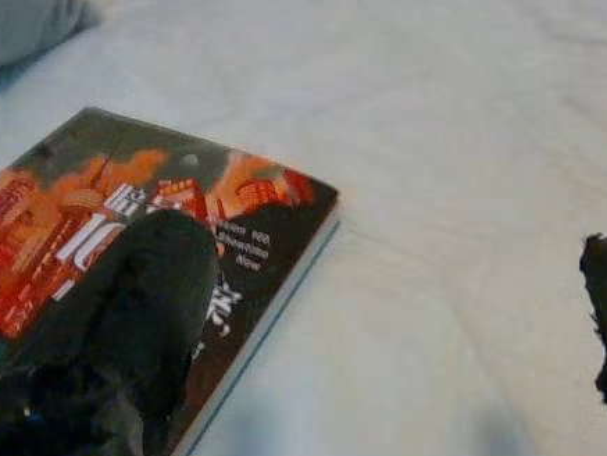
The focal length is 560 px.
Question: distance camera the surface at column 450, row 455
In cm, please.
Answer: 19.2

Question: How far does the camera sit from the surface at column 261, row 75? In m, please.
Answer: 0.326

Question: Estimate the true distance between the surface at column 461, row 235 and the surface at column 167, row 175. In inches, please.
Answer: 5.3

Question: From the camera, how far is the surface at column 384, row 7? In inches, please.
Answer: 14.6

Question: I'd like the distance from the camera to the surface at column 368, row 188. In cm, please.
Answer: 26.9

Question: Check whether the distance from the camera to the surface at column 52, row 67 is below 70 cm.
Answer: yes

